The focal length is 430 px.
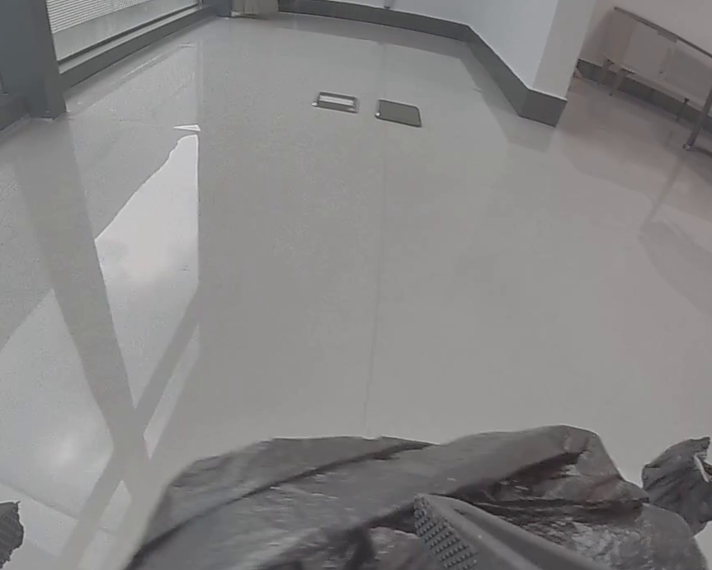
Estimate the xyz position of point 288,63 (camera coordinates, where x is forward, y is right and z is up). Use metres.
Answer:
(1.396, -0.195, 0.771)

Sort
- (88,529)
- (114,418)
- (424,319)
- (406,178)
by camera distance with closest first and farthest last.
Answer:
(88,529), (114,418), (424,319), (406,178)

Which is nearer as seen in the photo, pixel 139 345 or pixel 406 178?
pixel 139 345

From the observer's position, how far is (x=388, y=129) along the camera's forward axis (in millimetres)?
1064

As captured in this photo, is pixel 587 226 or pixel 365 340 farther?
pixel 587 226

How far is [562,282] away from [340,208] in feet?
1.306

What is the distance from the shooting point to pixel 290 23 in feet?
6.537

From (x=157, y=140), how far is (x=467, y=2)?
85.95 inches

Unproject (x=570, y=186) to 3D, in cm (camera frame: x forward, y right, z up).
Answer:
(105.7, 53.8, 23.6)

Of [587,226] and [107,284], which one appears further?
[587,226]

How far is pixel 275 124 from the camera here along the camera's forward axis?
0.970m

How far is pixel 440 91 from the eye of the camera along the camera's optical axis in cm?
142.0

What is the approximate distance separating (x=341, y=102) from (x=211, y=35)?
2.912 feet

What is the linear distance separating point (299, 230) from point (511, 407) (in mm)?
395

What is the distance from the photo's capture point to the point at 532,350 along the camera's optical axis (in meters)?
0.603

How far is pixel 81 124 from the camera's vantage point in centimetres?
83.3

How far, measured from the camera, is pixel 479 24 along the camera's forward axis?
2030mm

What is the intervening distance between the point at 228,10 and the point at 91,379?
2244mm

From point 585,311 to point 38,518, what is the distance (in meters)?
0.791

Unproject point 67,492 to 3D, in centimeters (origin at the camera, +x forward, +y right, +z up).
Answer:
(30.8, -25.3, -19.8)

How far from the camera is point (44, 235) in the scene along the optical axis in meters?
0.539

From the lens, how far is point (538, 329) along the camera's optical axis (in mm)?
637

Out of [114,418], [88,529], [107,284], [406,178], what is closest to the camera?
[88,529]
